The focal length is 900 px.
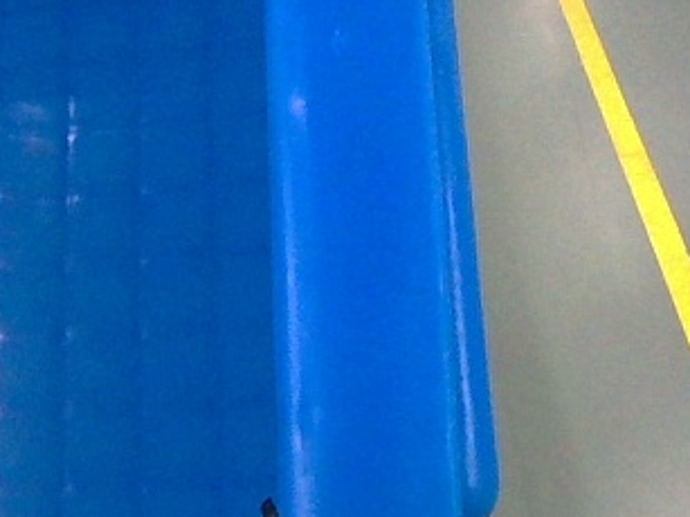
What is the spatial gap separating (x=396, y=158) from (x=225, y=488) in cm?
16.5

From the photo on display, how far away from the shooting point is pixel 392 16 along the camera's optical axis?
87 mm

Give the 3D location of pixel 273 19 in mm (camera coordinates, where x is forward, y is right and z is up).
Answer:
(88, -7, 23)

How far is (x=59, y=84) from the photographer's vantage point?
0.26 metres

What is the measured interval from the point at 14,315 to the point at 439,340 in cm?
19.2

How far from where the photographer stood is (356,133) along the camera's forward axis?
0.275 feet

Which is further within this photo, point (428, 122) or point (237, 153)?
point (237, 153)

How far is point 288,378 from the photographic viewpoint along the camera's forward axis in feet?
0.26

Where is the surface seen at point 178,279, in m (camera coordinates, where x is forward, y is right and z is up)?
(0.242, -0.045, -0.006)

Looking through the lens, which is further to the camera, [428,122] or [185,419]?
[185,419]

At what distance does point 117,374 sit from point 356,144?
17.0 cm

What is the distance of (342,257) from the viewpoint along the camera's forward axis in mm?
80

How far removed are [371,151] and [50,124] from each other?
0.653 ft

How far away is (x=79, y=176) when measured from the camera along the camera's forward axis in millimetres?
254

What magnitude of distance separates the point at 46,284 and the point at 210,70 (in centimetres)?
7.8

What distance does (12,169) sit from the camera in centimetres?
25.6

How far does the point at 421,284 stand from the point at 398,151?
1.3 cm

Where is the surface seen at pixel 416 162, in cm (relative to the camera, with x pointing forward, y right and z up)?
(8.4, 0.6, 0.9)

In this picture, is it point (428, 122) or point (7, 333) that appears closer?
point (428, 122)

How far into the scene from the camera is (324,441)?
0.07 meters

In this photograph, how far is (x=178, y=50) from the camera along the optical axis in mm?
265
